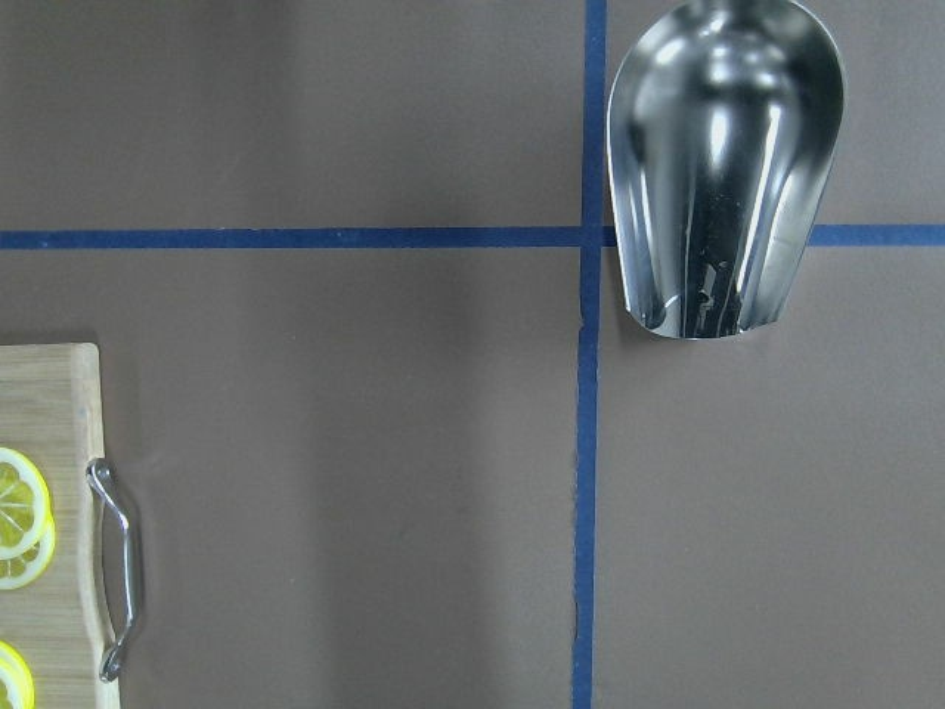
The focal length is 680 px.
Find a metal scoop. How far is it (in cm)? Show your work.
Position in the image: (727, 110)
Opposite edges: (610, 169), (829, 169)
Size in the image = 829 - 610 = 219 px
Actual size: about 9.1 cm
Depth = focal length * actual size / size in the image = 680 * 9.1 / 219 = 28.3 cm
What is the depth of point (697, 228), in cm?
30.5
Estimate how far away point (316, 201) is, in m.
0.349
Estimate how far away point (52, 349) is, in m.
0.353
